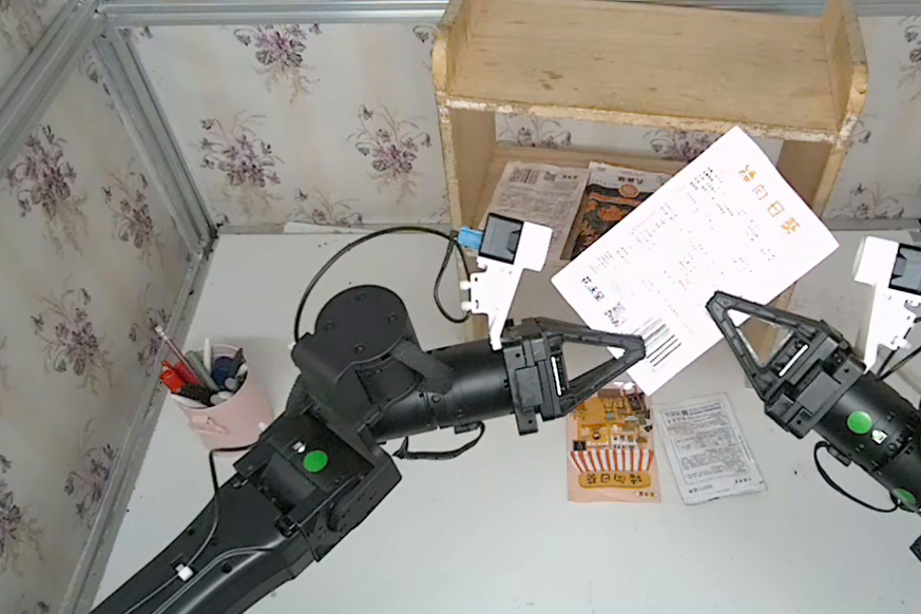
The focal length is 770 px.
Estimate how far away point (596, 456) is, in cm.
97.3
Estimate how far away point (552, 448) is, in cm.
98.3
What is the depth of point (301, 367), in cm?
45.8
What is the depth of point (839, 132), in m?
0.715
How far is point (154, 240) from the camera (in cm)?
114.3
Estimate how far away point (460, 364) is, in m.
0.527
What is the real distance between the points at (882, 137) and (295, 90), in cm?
86.6
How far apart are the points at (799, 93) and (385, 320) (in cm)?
49.9
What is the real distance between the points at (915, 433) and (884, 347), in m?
0.059
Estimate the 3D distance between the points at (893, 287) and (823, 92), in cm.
32.0
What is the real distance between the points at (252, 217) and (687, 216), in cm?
91.5
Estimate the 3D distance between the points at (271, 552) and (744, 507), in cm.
63.9
